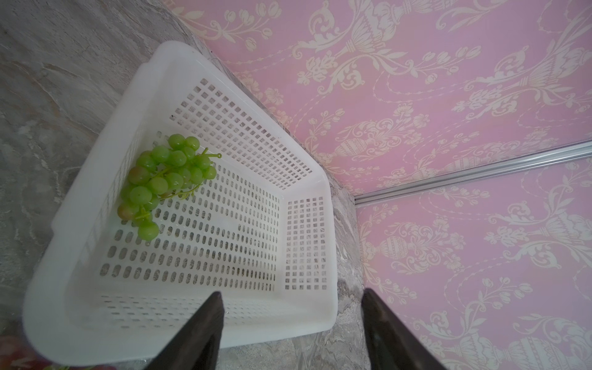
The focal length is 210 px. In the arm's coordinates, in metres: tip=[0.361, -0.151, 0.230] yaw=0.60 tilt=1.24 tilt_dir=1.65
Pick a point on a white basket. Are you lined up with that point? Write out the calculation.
White basket: pixel (245, 240)
Spot straight below the gripper: (116, 300)
Error right in the image ≈ 0.157 m
Error up in the image ≈ 0.084 m
Image right, in the arm's axes = (cos(yaw), sin(yaw)) = (cos(0.60), sin(0.60)) = (0.825, 0.565)
Image up, in the arm's axes = (-sin(yaw), cos(yaw)) = (-0.565, 0.825)
Move = error right × image right + error up × image up = 0.157 × (0.825, 0.565) + 0.084 × (-0.565, 0.825) = (0.082, 0.158) m
New position = tip + move = (0.361, -0.151) + (0.082, 0.158) = (0.443, 0.007) m
Length of the move = √(0.082² + 0.158²) = 0.178 m
Lined up (within 0.02 m)? 0.178 ≥ 0.02, so no
